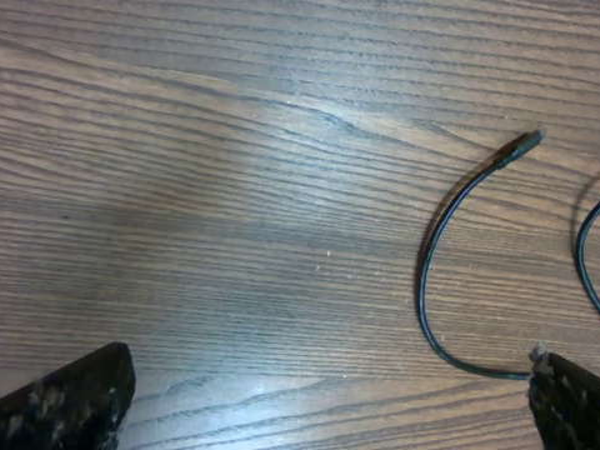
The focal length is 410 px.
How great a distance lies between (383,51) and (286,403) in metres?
0.218

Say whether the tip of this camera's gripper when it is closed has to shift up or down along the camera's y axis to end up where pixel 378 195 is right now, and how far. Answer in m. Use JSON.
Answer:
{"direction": "up", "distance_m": 0.051}

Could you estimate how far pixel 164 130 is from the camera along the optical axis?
8.68 inches

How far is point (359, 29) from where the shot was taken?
225 millimetres

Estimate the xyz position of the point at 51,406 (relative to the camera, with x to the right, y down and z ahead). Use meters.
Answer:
(-0.042, 0.031, 0.072)

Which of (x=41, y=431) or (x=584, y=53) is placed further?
(x=584, y=53)

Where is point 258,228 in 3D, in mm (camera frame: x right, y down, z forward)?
(-23, 2, 234)

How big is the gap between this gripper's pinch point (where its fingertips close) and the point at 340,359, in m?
0.168

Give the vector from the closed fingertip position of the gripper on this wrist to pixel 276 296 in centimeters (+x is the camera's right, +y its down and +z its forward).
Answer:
(-2.1, 0.9, 14.7)

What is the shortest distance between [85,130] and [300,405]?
0.198m

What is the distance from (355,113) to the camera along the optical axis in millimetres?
232

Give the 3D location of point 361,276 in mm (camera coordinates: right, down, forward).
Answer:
(39, 32, 247)

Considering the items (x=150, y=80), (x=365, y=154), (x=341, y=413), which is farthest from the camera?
(x=341, y=413)

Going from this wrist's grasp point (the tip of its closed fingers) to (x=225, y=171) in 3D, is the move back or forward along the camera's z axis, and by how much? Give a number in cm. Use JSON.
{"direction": "forward", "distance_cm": 13.3}

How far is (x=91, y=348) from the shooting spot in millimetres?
233

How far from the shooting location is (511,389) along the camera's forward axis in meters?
0.276

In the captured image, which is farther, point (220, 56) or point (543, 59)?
point (543, 59)

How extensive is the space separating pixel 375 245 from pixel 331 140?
6.8 cm

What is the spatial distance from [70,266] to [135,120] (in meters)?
0.084

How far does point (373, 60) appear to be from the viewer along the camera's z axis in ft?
0.750

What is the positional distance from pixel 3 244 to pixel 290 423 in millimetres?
188

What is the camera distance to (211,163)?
226 millimetres

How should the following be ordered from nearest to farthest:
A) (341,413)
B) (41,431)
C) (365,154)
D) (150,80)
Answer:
1. (41,431)
2. (150,80)
3. (365,154)
4. (341,413)

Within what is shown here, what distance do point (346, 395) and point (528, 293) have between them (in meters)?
0.142

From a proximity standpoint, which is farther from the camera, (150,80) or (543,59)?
(543,59)

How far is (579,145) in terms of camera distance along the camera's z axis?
25.4 centimetres

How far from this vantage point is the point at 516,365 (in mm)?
273
